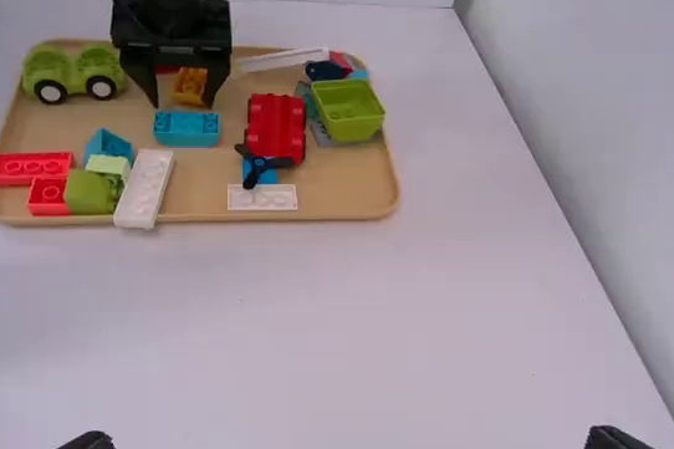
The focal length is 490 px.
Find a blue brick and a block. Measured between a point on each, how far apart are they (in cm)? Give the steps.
Blue brick: at (105, 142), depth ≈ 45.2 cm
Block: at (177, 128), depth ≈ 48.2 cm
Gap in the image plane ≈ 6.1 cm
Depth gap = 48.2 - 45.2 = 3.0 cm
Distance = √(gap in the image plane² + depth gap²) = √(6.1² + 3.0²) = 6.8 cm
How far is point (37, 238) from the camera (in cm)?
41.6
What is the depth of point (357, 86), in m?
0.525
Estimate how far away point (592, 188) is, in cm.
51.8
